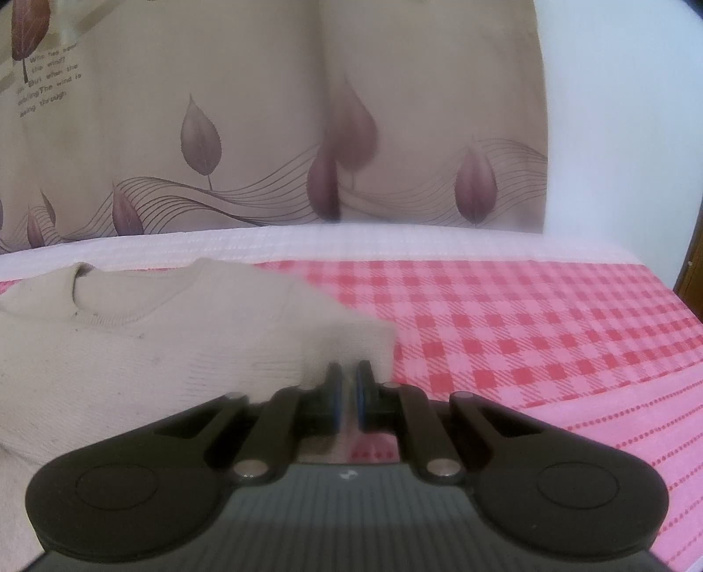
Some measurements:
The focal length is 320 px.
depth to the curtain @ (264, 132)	12.5 inches
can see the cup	no
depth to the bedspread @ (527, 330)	8.0 inches
